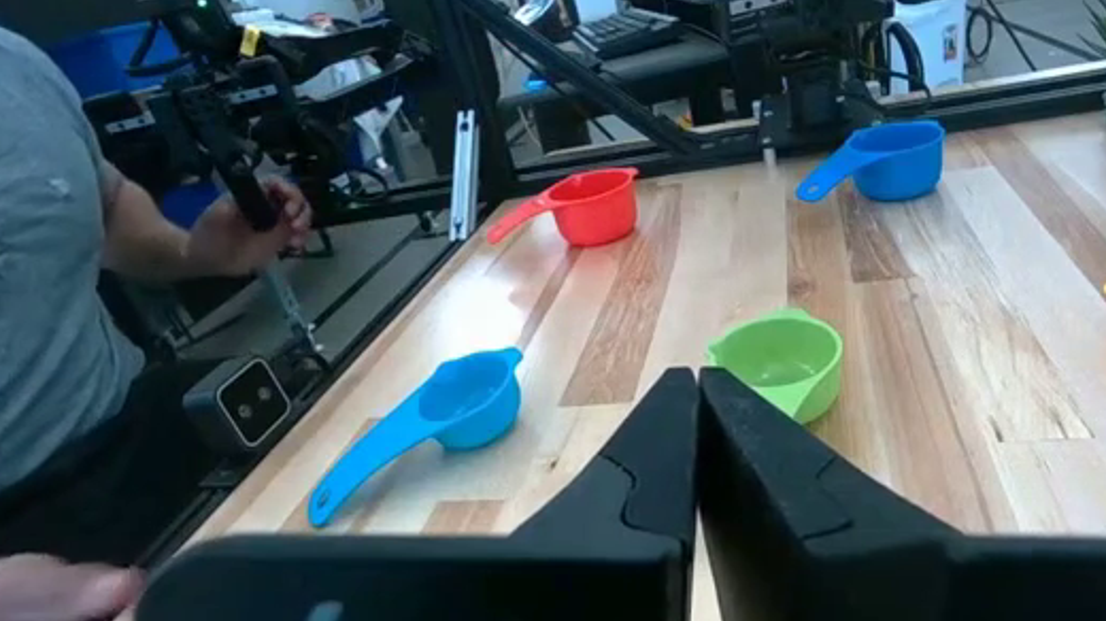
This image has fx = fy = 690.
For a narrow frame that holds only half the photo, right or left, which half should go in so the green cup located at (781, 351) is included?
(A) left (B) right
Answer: B
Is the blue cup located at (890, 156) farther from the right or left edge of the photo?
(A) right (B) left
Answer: B
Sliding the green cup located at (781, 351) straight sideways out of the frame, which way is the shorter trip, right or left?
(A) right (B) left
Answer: A
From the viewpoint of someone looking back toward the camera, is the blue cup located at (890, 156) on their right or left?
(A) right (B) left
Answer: B
